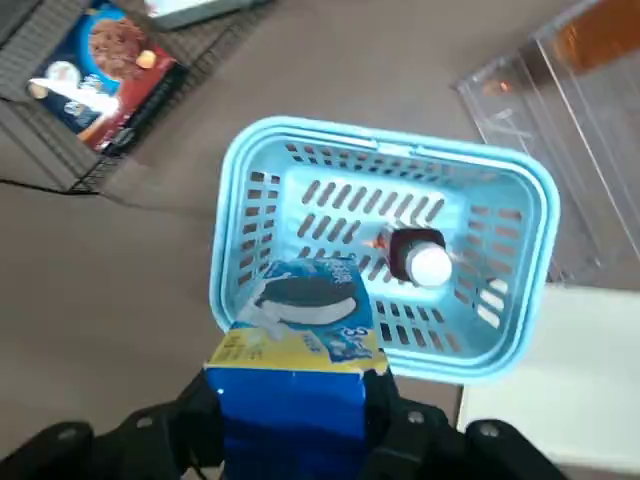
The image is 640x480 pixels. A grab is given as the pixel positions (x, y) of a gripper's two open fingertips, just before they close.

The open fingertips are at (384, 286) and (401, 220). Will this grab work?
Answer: No

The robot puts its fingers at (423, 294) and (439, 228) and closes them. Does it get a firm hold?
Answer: Yes

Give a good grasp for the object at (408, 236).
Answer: [[403, 286], [445, 237]]

